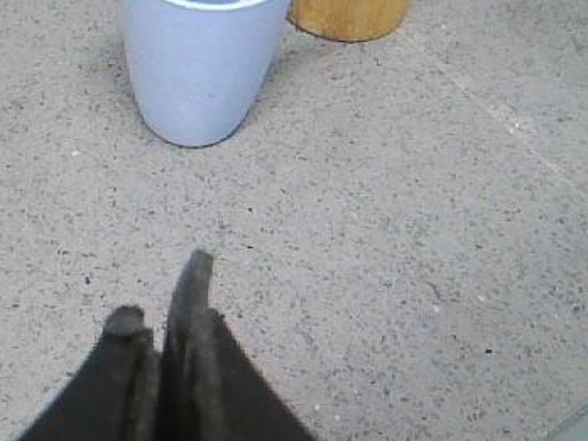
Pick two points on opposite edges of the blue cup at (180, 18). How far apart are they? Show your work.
Real span ≈ 7.2 cm
Edge pixels: (120, 21), (284, 14)
Span in pixels = √((284 - 120)² + (21 - 14)²) = 164 px
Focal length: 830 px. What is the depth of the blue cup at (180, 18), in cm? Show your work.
Distance = focal length × real span / span in pixels = 830 × 7.2 / 164 = 36.4 cm
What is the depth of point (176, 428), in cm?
10.2
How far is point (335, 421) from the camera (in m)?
0.339
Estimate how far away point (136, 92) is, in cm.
40.8
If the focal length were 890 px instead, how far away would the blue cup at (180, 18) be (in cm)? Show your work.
Distance = focal length × real span / span in pixels = 890 × 7.2 / 164 = 39.1 cm
